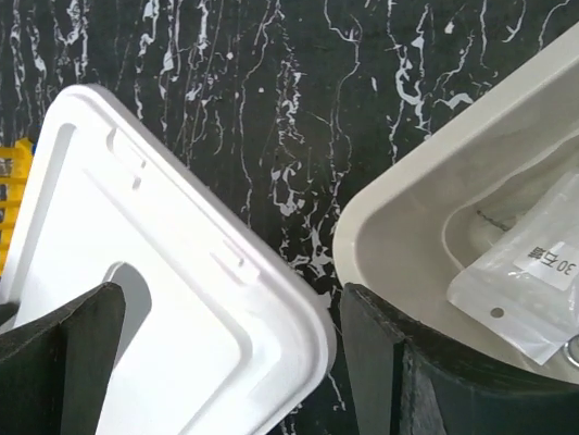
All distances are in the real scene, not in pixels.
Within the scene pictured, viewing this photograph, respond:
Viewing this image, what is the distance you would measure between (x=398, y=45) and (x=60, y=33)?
17.16 inches

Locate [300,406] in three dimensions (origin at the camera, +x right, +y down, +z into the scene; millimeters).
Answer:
(9, 163, 403)

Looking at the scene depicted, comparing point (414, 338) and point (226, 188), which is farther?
point (226, 188)

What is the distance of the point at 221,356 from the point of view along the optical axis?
0.780 ft

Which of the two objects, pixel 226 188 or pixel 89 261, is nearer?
pixel 89 261

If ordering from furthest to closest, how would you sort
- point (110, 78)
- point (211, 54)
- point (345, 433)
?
point (110, 78) → point (211, 54) → point (345, 433)

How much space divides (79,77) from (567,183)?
20.29 inches

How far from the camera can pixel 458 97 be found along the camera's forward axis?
32.1 cm

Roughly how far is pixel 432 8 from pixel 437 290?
0.196 meters

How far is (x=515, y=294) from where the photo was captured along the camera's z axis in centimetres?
22.4

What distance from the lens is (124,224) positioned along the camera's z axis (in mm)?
256

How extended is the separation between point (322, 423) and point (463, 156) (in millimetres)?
282

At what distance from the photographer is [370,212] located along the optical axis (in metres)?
0.201

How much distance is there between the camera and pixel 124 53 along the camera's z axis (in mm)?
502

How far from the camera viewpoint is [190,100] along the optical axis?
0.453m

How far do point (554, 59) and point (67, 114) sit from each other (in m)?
0.234

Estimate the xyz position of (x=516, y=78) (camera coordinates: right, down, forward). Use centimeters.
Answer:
(7.9, -4.8, 17.1)

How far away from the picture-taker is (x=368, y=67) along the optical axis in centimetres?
35.4

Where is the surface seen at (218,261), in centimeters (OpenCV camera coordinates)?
(-3.4, 2.1, 22.4)

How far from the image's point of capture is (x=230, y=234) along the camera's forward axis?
223 mm

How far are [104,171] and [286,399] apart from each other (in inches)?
6.10

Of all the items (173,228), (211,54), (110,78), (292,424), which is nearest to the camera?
(173,228)

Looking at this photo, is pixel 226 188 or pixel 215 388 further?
pixel 226 188
